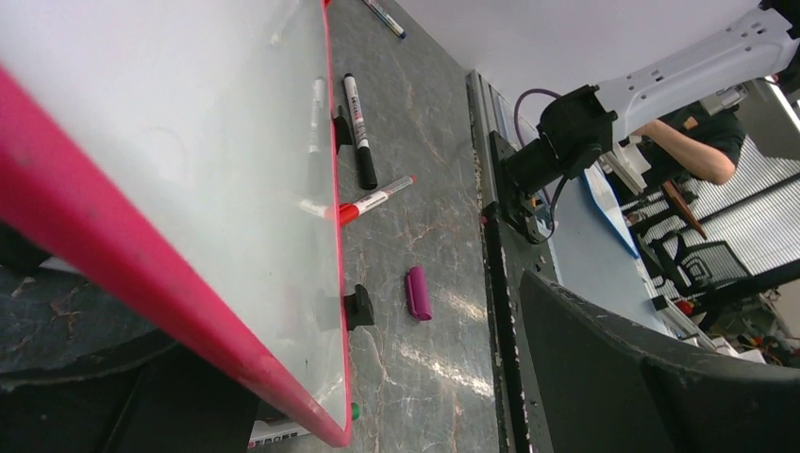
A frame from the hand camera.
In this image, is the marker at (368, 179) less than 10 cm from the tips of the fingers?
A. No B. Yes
A. No
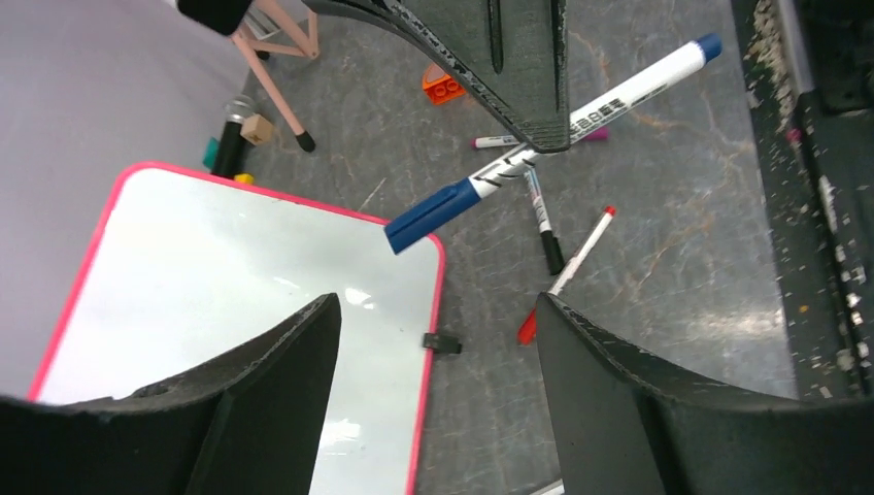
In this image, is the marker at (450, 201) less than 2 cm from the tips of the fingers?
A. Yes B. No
B. No
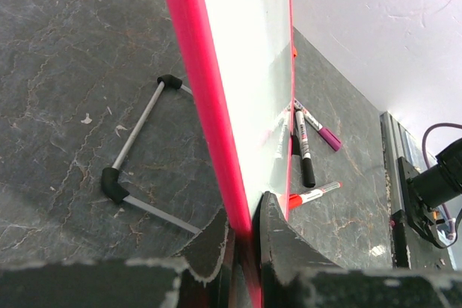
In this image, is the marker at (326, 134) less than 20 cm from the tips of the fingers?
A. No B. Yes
A. No
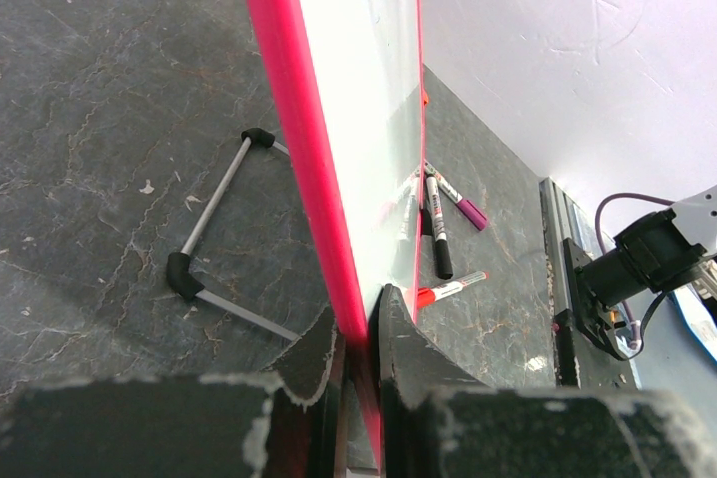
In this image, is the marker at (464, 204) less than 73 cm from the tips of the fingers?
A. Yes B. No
A. Yes
